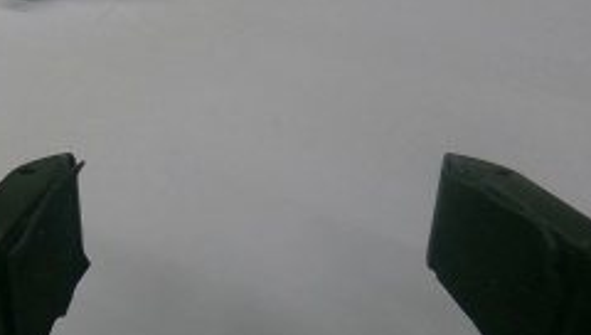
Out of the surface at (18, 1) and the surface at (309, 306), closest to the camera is the surface at (309, 306).
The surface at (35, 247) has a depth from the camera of 7 cm.
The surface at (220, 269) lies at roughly 14 cm from the camera.
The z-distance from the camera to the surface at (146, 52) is 21 cm.
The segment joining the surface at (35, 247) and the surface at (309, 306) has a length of 8 cm.
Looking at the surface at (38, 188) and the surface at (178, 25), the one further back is the surface at (178, 25).
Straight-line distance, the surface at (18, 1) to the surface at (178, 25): 9 cm.
